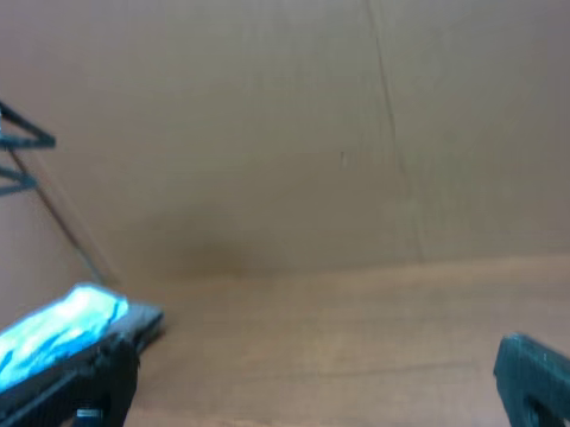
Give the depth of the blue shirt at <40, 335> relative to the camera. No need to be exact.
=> I'd say 73 centimeters.
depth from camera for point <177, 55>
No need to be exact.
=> Roughly 72 centimeters.
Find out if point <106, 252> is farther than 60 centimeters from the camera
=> Yes
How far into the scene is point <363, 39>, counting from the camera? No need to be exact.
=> 59 centimeters.
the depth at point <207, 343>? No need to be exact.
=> Its depth is about 72 centimeters.
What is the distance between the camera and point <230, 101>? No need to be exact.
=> Approximately 72 centimeters.
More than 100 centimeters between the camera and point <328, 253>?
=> No
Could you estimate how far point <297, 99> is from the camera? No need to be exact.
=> Estimated at 67 centimeters.
